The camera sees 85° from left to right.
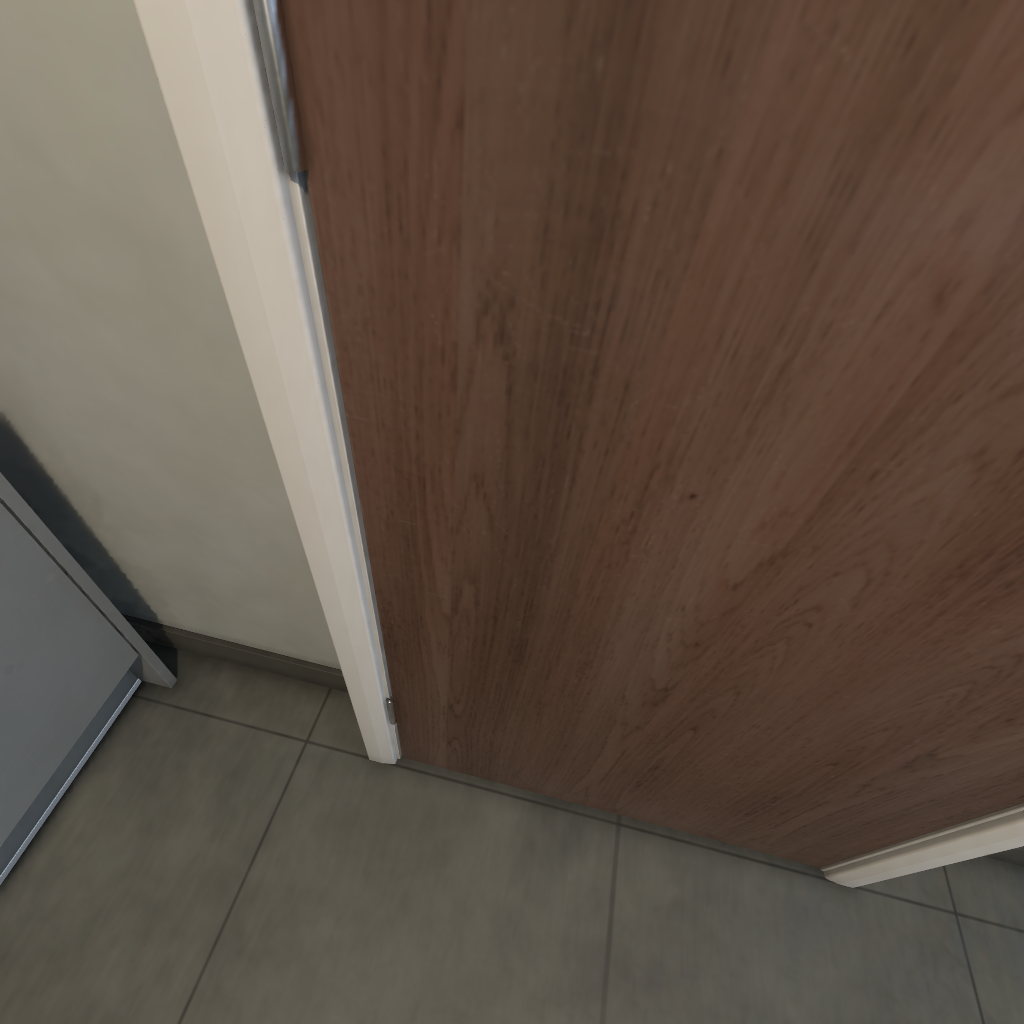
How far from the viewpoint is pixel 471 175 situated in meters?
0.28

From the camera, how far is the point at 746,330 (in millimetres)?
309

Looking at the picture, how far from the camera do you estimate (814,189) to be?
0.25 m

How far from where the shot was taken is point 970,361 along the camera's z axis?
296 millimetres

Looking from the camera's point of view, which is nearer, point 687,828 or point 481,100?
point 481,100

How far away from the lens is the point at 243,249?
32.1 centimetres

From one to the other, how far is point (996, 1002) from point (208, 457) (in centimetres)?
145.3

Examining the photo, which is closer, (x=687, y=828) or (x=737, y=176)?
(x=737, y=176)

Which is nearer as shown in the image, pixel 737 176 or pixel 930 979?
pixel 737 176

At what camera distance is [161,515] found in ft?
2.61

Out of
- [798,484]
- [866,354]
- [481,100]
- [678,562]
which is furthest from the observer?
[678,562]

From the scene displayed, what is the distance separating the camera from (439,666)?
0.72m

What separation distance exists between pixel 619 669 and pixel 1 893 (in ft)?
3.40

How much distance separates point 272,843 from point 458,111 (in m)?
1.09

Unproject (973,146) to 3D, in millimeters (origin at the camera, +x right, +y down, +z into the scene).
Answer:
(191, -151, 232)

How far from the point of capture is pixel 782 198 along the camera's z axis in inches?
10.22

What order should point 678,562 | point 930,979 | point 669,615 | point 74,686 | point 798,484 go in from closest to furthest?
1. point 798,484
2. point 678,562
3. point 669,615
4. point 74,686
5. point 930,979

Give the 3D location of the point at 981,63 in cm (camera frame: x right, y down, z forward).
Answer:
(17.9, -17.1, 21.3)

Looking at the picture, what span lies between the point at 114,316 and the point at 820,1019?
4.415ft

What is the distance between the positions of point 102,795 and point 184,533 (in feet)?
1.76

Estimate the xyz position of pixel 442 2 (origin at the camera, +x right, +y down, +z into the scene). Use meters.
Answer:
(-0.029, -0.213, 0.234)

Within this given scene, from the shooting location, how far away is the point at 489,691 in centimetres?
74.2

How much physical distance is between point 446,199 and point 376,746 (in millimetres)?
917
